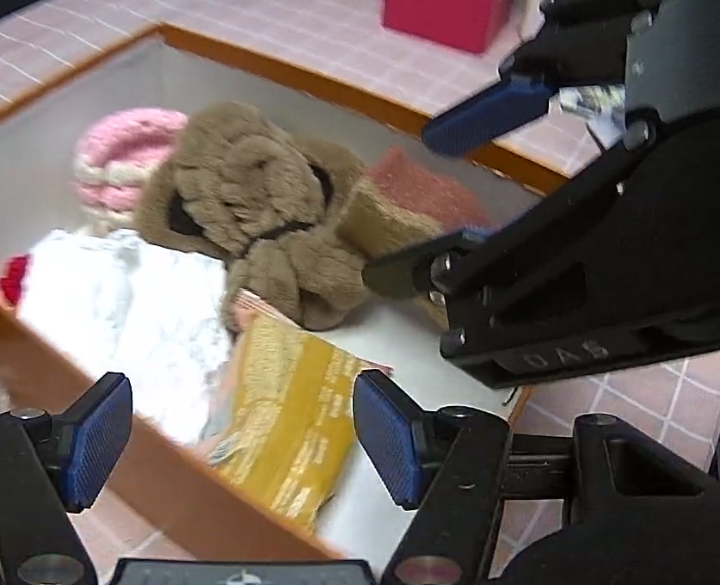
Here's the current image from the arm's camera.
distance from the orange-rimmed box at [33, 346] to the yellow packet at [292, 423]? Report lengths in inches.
It's about 4.4 inches.
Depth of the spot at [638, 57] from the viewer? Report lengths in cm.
Depth: 13.7 centimeters.
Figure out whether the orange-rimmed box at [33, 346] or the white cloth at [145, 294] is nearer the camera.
The nearer one is the orange-rimmed box.
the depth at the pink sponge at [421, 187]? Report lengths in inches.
Somewhere near 12.2 inches.
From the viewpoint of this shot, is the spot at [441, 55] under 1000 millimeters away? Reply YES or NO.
YES
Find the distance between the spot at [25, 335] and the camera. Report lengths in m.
Estimated at 0.197 meters.
